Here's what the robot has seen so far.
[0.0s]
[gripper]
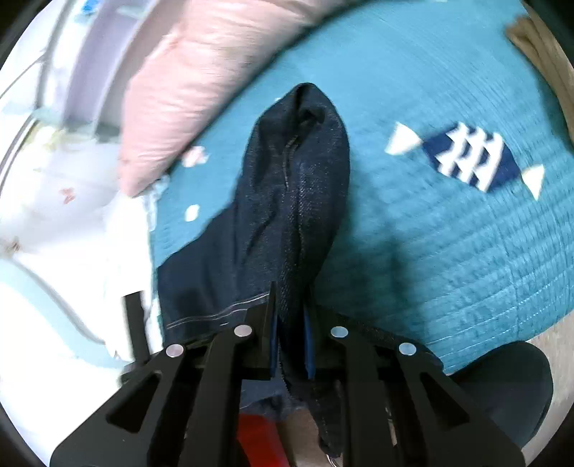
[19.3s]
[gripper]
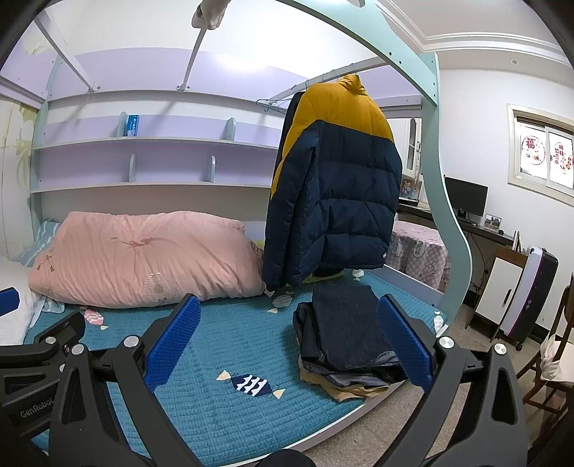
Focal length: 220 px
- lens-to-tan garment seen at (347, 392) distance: 42.5cm.
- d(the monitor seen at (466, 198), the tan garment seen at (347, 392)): 226.2cm.
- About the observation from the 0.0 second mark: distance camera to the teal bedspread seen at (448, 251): 16.0cm.
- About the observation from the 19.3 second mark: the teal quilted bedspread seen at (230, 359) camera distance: 53.0cm.
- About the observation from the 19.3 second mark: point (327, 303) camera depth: 59.9cm.
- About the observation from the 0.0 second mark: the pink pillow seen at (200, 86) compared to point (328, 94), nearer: Point (328, 94).
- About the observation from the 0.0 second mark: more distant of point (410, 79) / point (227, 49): Point (227, 49).
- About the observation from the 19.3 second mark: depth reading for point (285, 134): 75.0cm.
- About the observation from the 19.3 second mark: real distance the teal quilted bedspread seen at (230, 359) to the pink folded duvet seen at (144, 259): 44.1cm.
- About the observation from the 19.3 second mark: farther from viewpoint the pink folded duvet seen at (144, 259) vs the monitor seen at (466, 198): The monitor.
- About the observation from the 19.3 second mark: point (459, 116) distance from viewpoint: 173.4cm.
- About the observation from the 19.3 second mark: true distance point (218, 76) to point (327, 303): 135.3cm.
